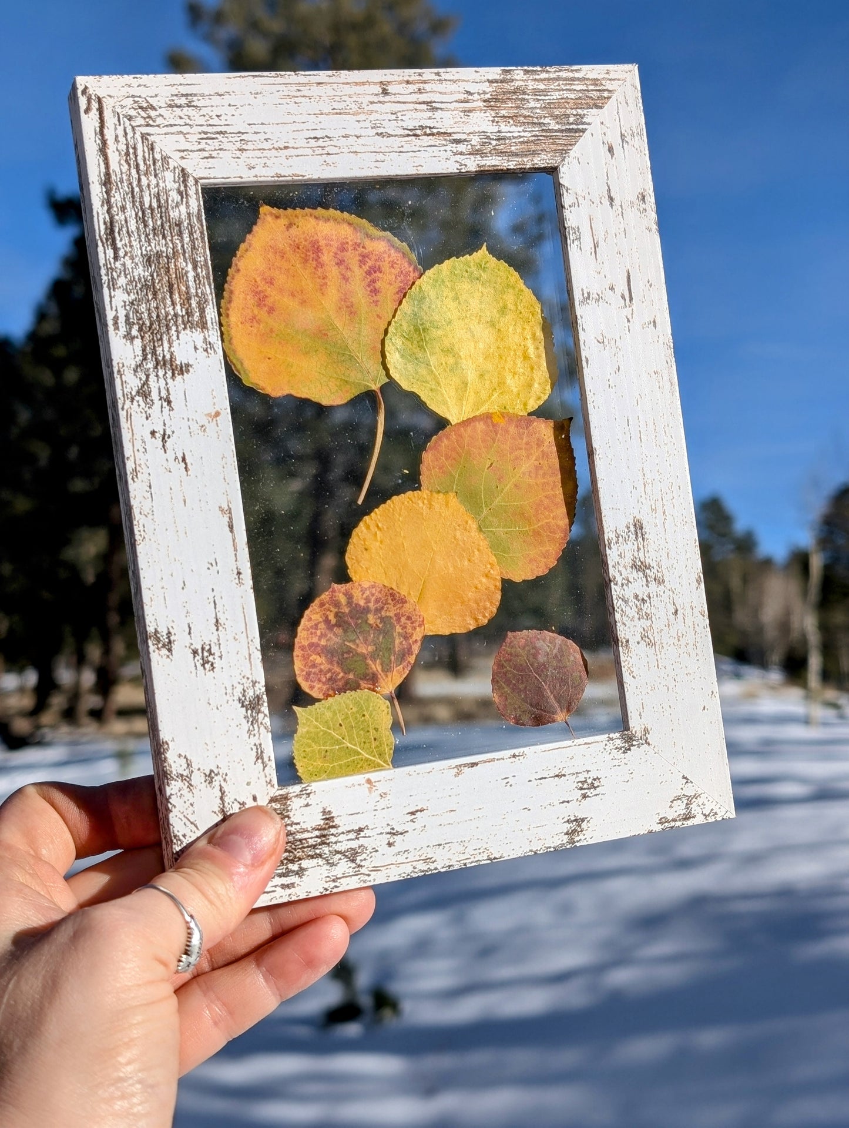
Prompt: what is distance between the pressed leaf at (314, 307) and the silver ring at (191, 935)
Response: 6.3in

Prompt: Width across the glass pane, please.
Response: 3.5in

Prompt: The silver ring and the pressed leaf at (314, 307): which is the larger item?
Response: the pressed leaf

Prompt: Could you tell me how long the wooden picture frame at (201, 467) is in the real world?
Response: 8.1in

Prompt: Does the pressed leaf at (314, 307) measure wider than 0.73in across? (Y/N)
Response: Y

